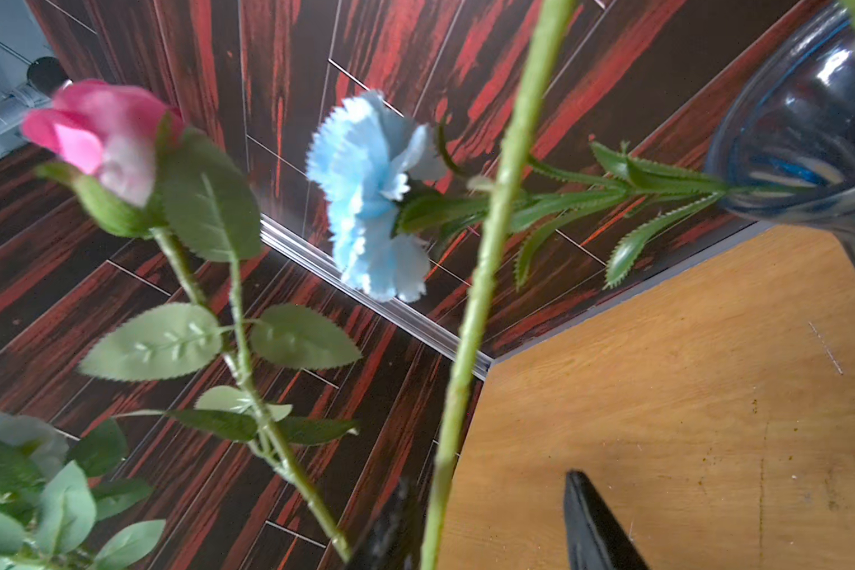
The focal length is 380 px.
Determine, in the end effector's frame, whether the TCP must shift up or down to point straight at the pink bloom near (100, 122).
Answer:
up
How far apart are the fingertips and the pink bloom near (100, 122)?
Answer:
18 cm
